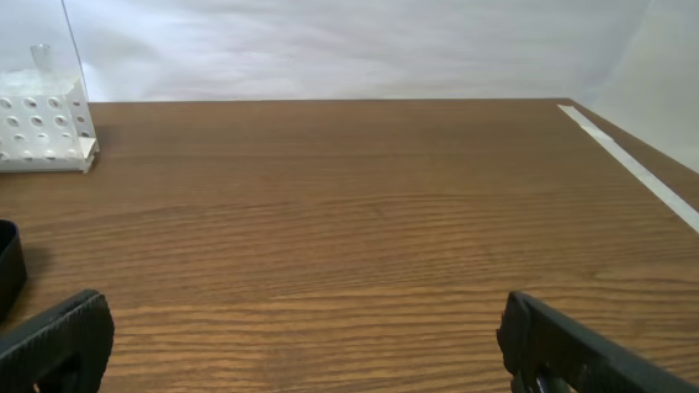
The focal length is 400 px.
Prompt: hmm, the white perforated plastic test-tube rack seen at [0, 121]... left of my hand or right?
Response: Left

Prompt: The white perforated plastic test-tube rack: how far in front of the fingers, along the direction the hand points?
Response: 280mm

